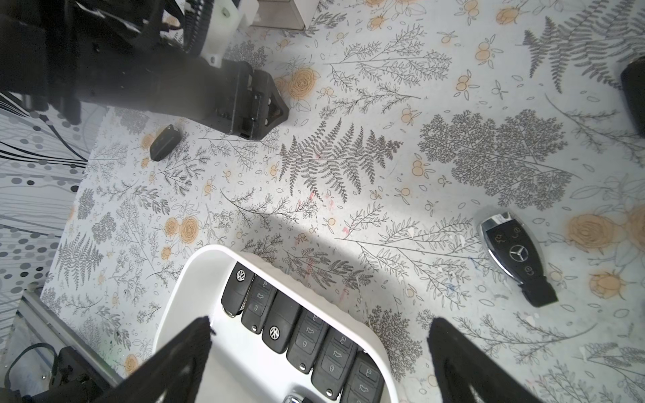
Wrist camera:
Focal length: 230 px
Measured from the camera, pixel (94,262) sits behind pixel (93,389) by 77 millimeters.
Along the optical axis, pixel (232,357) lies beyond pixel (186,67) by 86 millimeters.
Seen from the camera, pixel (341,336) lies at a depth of 227 millimeters.
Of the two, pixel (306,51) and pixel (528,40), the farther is pixel (306,51).
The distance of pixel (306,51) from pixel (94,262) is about 517 millimeters.
